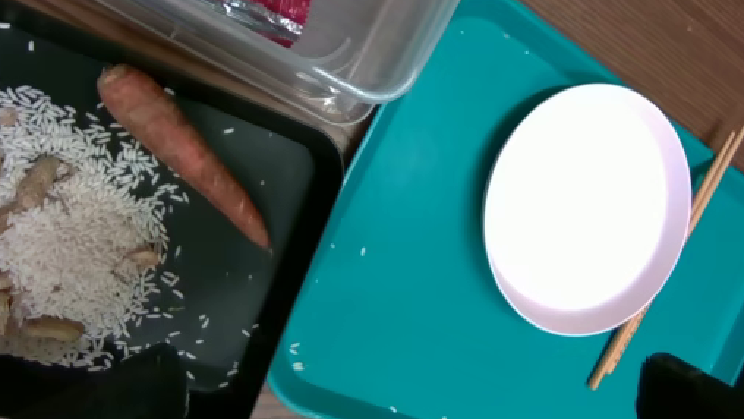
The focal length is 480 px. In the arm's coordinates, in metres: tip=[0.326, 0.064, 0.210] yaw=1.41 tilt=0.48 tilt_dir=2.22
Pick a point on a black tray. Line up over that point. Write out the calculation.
Black tray: pixel (276, 151)
Spot straight below the gripper: (296, 217)
Offset right in the picture ~ -0.011 m
Offset up in the picture ~ 0.041 m
Picture right, in the arm's axes = (cos(yaw), sin(yaw)) = (cos(1.41), sin(1.41)) = (0.160, 0.987)
Picture up, in the arm's axes = (-sin(yaw), cos(yaw)) = (-0.987, 0.160)
Move = offset right * picture right + offset up * picture up = -0.011 * (0.160, 0.987) + 0.041 * (-0.987, 0.160) = (-0.042, -0.004) m
New position = tip + move = (0.326, 0.064) + (-0.042, -0.004) = (0.284, 0.060) m
Length of the move = sqrt((-0.042)**2 + (-0.004)**2) = 0.042 m
Lined up before moving (within 0.02 m)? 0.042 >= 0.02, so no
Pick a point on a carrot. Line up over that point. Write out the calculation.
Carrot: pixel (139, 104)
Spot straight below the gripper: (296, 217)
Offset right in the picture ~ -0.079 m
Offset up in the picture ~ 0.064 m
Picture right, in the arm's axes = (cos(yaw), sin(yaw)) = (cos(1.41), sin(1.41)) = (0.160, 0.987)
Picture up, in the arm's axes = (-sin(yaw), cos(yaw)) = (-0.987, 0.160)
Move = offset right * picture right + offset up * picture up = -0.079 * (0.160, 0.987) + 0.064 * (-0.987, 0.160) = (-0.076, -0.068) m
New position = tip + move = (0.326, 0.064) + (-0.076, -0.068) = (0.250, -0.004) m
Length of the move = sqrt((-0.076)**2 + (-0.068)**2) = 0.102 m
Lined up before moving (within 0.02 m)? 0.102 >= 0.02, so no
